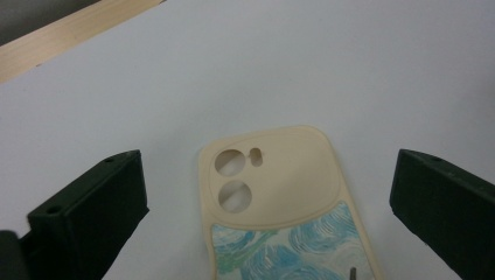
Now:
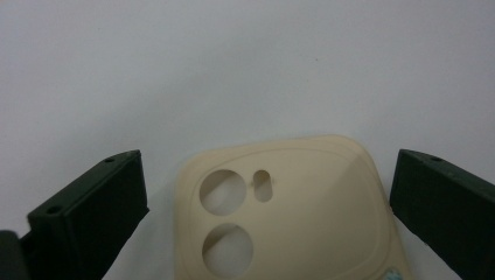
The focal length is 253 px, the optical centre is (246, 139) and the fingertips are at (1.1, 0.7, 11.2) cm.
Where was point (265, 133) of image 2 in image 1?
[257, 128]
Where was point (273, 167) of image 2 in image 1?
[263, 146]
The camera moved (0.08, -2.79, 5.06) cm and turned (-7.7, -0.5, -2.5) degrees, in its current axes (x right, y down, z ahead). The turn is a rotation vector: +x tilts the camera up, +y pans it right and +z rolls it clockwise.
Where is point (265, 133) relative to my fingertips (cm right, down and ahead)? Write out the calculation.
In image 1: (257, 128)
Lens distortion: small
Corrected for the turn = (257, 128) rotated by (7.7, 0.5, 2.5) degrees = (261, 94)
Disparity in y = 94 − 133 = -39 px
Pixels from centre = 94 − 139 = -45 px
Depth = (focal length × move down − pixels from centre × move ahead) ÷ disparity = (253 × (-2.79) − (-45) × 5.06) ÷ (-39) = (-705.87 − (-227.7)) ÷ (-39) = -478.17 ÷ (-39) = 12.3 cm
Right of the camera = (x − centre x) × depth ÷ focal length = (265 − 246) × 12.3 ÷ 253 = 0.9 cm
Down from the camera = (y − centre y) × depth ÷ focal length = (133 − 139) × 12.3 ÷ 253 = -0.3 cm
From the fingertips = (right, down, depth) − fingertips = (0.9, -0.3, 12.3) − (1.1, 0.7, 11.2) = (-0.2, -1.0, 1.1) cm
Is that point where the fingertips would close? maybe
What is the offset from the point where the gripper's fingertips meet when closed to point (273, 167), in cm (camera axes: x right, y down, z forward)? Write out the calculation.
In image 1: (263, 146)
Lens distortion: small
Corrected for the turn = (263, 146) rotated by (7.7, 0.5, 2.5) degrees = (266, 113)
Disparity in y = 113 − 167 = -54 px
Pixels from centre = 113 − 139 = -26 px
Depth = (focal length × move down − pixels from centre × move ahead) ÷ disparity = (253 × (-2.79) − (-26) × 5.06) ÷ (-54) = (-705.87 − (-131.56)) ÷ (-54) = -574.31 ÷ (-54) = 10.6 cm
Right of the camera = (x − centre x) × depth ÷ focal length = (273 − 246) × 10.6 ÷ 253 = 1.1 cm
Down from the camera = (y − centre y) × depth ÷ focal length = (167 − 139) × 10.6 ÷ 253 = 1.2 cm
From the fingertips = (right, down, depth) − fingertips = (1.1, 1.2, 10.6) − (1.1, 0.7, 11.2) = (0.0, 0.5, -0.6) cm
Is that point where the fingertips would close? yes
